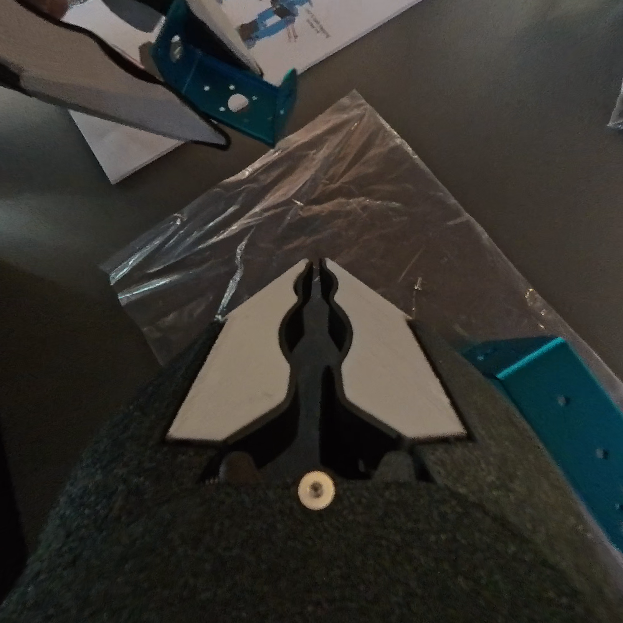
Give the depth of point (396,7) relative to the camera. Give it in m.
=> The depth is 0.178 m.
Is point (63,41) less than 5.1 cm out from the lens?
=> no
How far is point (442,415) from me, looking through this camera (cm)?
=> 6.8 cm.
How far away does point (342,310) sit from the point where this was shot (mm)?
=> Maybe 100 mm.
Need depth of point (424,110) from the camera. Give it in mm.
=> About 169 mm from the camera.
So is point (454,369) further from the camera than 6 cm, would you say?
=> yes
